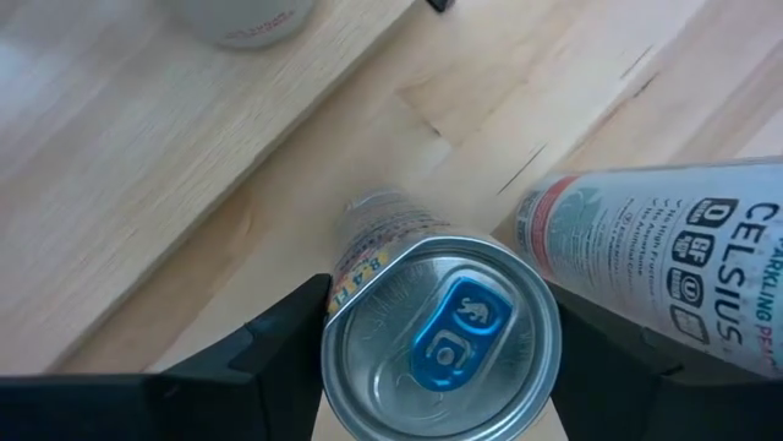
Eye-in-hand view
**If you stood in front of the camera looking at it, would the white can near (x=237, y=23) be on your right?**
yes

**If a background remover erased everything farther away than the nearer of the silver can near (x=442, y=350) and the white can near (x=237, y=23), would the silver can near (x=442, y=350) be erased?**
no

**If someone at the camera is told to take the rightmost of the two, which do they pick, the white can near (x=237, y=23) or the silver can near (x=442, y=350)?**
the silver can

